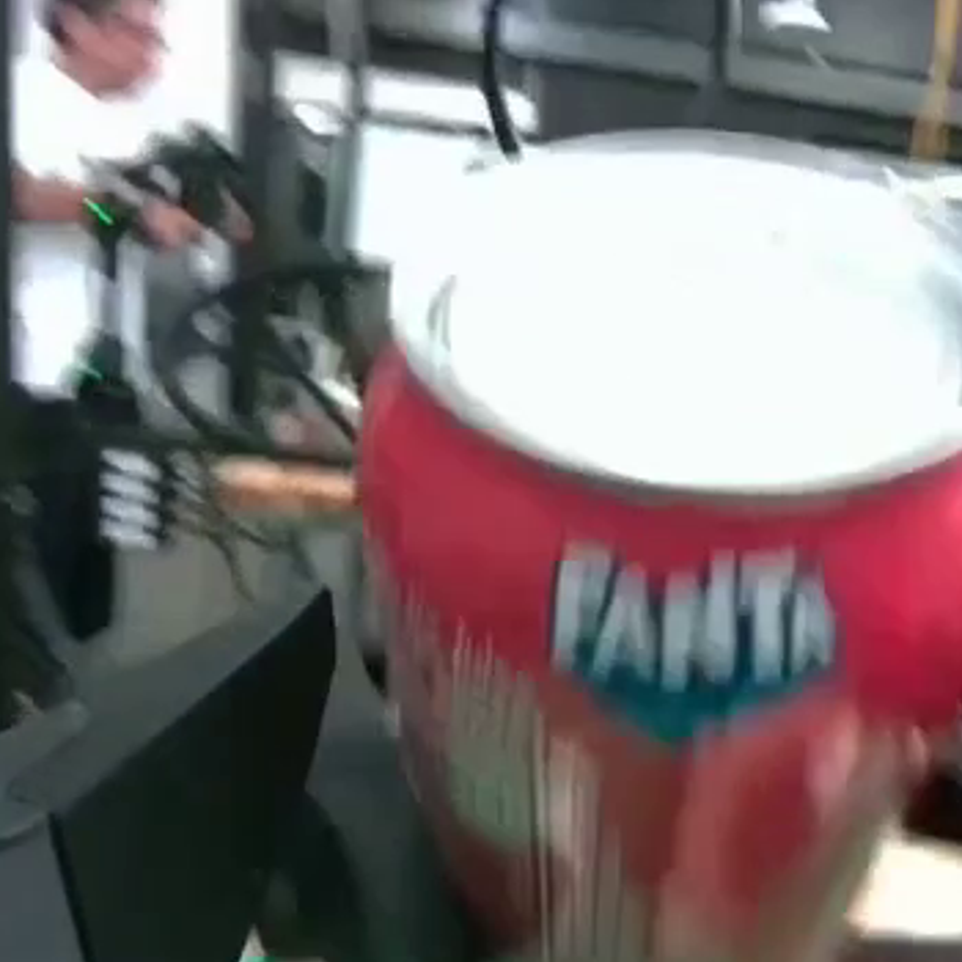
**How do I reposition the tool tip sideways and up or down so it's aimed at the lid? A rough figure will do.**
Approximately 2 millimeters to the right and 40 millimeters up.

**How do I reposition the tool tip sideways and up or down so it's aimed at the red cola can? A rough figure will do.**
Approximately 2 millimeters to the right and 35 millimeters up.

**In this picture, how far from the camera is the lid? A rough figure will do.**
Roughly 88 millimeters.

